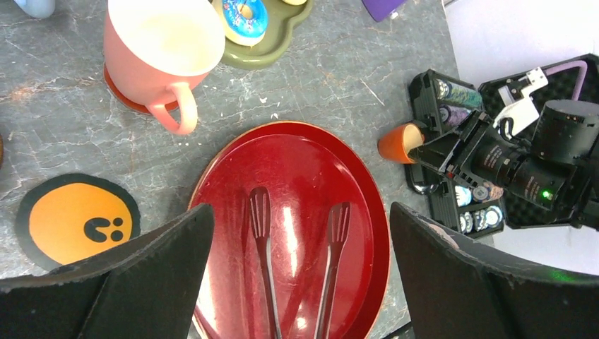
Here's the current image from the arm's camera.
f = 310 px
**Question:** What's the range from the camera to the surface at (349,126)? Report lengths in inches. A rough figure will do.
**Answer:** The camera is 19in from the surface at (349,126).

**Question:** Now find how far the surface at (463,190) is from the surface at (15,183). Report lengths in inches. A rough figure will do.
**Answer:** The distance is about 25in.

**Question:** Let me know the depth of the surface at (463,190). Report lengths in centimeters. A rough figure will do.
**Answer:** It's about 58cm away.

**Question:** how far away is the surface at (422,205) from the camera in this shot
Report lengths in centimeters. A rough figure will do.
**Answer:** About 57cm.

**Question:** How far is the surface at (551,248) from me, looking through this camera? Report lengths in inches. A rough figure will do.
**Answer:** Looks like 27in.

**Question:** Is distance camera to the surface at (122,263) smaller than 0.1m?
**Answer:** yes

